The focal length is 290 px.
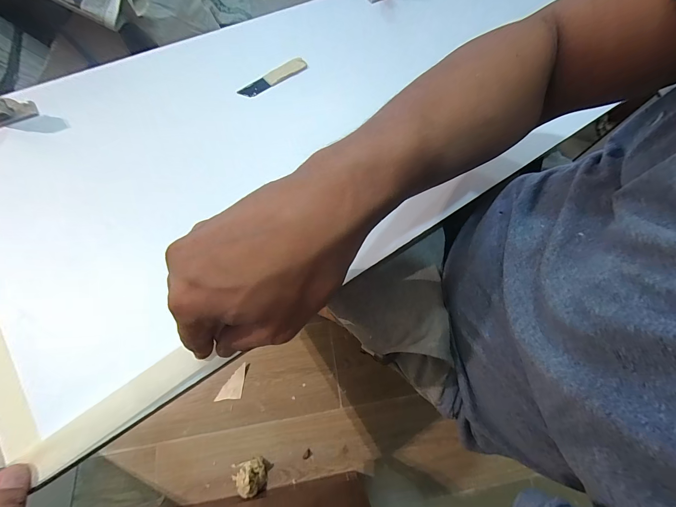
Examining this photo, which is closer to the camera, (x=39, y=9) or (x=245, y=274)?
(x=245, y=274)

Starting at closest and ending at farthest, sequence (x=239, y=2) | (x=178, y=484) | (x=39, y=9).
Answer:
(x=39, y=9), (x=178, y=484), (x=239, y=2)

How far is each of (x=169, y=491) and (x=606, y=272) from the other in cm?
82.2

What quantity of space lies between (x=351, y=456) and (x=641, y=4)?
0.778 meters

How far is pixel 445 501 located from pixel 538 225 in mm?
658

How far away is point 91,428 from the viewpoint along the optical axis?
8.49 inches

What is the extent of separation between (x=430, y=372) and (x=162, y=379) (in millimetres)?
290

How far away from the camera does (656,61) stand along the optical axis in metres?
0.192

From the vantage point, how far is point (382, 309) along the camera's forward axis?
339 mm

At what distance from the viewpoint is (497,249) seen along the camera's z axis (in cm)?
29.8

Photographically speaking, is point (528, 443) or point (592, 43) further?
point (528, 443)

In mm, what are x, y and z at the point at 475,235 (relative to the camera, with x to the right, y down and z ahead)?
(153, -20, 330)

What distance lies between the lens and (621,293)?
0.581 feet

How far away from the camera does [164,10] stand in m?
0.747

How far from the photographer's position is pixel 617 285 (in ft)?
0.598

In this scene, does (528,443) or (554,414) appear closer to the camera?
(554,414)

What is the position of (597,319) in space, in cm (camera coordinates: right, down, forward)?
(15.5, 4.0, 17.7)

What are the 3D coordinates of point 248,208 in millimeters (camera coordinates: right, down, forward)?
(-47, -24, 157)

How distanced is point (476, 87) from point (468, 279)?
19.3 cm

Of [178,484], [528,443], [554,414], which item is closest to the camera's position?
[554,414]

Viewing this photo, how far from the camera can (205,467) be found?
0.625 meters

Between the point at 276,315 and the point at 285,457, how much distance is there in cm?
65.0

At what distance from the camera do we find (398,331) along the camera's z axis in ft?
1.113
